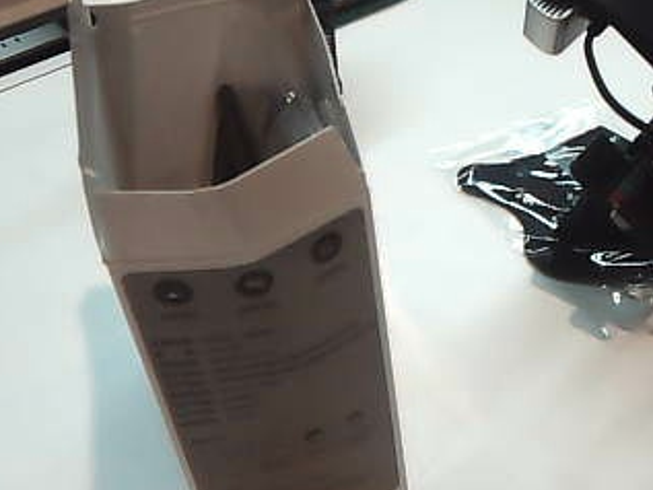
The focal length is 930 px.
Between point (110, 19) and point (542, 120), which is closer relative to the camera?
point (110, 19)

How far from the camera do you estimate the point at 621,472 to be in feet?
1.267

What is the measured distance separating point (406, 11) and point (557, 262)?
26.3 cm

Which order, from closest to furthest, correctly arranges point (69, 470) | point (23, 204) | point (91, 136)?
point (91, 136) < point (69, 470) < point (23, 204)

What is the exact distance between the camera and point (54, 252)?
0.507m

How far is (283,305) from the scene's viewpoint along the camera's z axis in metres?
0.279

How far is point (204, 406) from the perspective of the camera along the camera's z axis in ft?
1.001

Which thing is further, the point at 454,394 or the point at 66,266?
the point at 66,266

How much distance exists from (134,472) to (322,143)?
214 millimetres

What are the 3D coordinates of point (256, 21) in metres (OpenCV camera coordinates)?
(-0.027, -0.086, 0.357)

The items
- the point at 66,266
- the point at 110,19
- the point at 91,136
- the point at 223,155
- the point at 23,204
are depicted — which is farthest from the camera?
the point at 23,204

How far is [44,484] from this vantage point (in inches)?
15.97

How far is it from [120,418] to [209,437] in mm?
121

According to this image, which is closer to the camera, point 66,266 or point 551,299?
point 551,299

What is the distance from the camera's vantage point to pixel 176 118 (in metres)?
0.370

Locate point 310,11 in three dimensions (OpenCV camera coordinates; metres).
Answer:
(-0.006, -0.087, 0.345)

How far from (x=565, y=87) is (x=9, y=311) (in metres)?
0.351

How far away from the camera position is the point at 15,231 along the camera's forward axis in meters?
0.522

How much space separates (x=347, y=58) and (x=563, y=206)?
19.8cm

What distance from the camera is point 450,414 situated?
0.413m

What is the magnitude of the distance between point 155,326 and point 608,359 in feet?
0.780

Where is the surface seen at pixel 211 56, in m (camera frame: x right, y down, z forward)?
(-0.045, -0.073, 0.364)

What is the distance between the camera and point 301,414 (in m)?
0.321
